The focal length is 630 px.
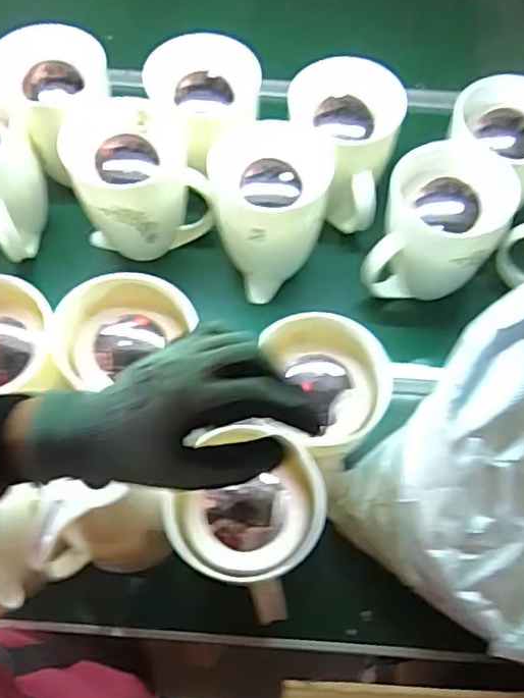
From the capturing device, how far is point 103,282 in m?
0.72

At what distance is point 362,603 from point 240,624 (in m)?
0.15

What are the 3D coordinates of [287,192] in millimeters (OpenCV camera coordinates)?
(34, -200, 825)

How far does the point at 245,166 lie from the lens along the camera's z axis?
2.825 feet

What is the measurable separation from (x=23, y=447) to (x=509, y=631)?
333 millimetres

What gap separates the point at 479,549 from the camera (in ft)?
1.37

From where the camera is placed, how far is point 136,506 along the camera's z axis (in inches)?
23.82

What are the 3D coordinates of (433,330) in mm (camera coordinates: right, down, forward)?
(250, -25, 905)

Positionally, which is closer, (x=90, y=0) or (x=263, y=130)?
(x=263, y=130)

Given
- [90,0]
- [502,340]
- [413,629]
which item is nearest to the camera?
[502,340]

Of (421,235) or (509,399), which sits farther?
(421,235)

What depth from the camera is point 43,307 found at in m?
0.73

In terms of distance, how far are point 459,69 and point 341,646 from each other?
119.8cm

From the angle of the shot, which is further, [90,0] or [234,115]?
[90,0]

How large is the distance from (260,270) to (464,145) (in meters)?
0.32

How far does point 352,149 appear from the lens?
85.7cm

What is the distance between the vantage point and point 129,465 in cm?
37.3

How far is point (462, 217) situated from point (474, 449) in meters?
0.47

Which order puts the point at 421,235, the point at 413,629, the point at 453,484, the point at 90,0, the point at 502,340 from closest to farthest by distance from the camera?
the point at 453,484, the point at 502,340, the point at 413,629, the point at 421,235, the point at 90,0

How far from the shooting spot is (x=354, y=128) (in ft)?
2.95

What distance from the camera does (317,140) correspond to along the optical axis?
2.798 ft

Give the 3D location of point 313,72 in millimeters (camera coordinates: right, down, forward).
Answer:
(72, -377, 892)

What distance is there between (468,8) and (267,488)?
1158mm
